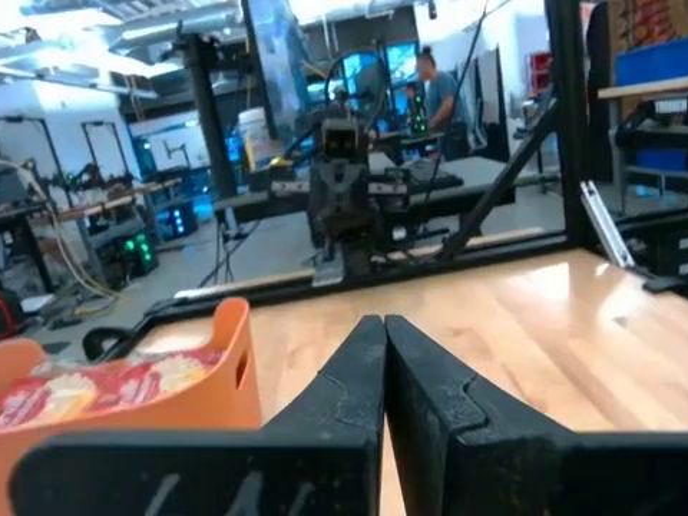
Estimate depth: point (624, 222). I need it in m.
I'd estimate 0.764 m.

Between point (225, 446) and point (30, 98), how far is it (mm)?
About 5992 mm apart.

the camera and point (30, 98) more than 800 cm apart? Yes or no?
no

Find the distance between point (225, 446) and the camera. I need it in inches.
1.4 in from the camera.

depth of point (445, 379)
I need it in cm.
Roughly 7.3 cm.

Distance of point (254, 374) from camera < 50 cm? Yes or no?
yes

